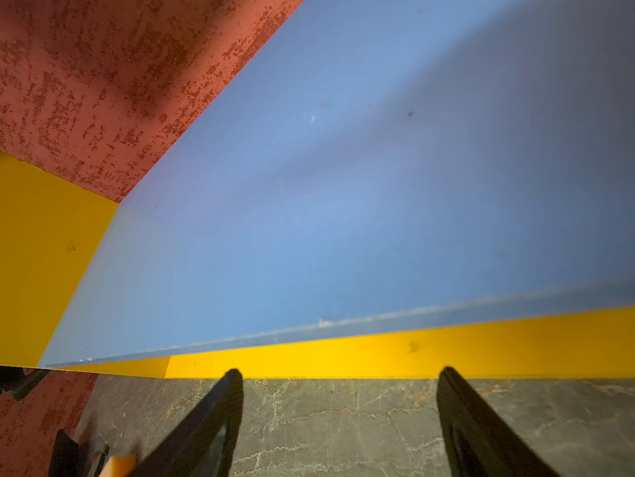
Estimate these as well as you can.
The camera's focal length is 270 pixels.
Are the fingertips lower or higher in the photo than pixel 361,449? higher
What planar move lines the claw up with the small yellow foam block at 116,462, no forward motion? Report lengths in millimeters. left by 273 millimetres, down by 307 millimetres
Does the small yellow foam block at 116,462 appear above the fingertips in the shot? no
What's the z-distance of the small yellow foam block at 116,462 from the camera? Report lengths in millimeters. roughly 336 millimetres
